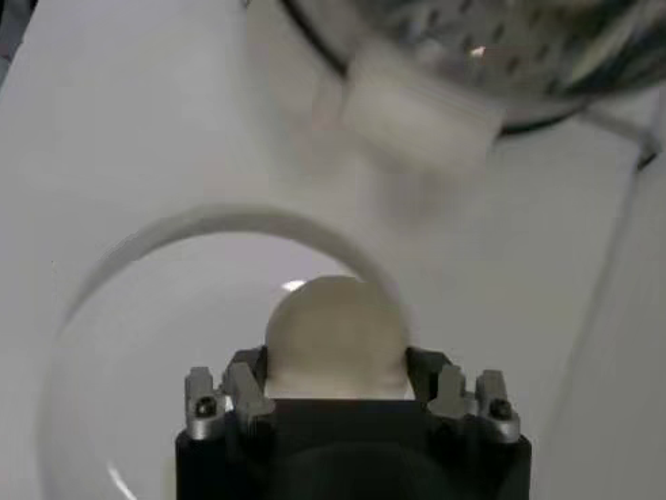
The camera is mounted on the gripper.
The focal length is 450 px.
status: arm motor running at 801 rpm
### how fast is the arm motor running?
801 rpm

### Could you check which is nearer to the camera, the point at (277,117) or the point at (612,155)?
The point at (277,117).

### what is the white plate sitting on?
a white surface

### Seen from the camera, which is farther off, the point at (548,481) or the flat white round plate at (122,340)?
The point at (548,481).

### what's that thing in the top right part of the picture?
a shiny metal container with holes

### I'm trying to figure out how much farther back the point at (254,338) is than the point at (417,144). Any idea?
6.8 inches.

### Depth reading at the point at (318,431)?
5.8 inches.

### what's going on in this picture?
a black gripper is holding a pale rounded object over a white plate on a white surface, with a shiny metal container with holes in it nearby.

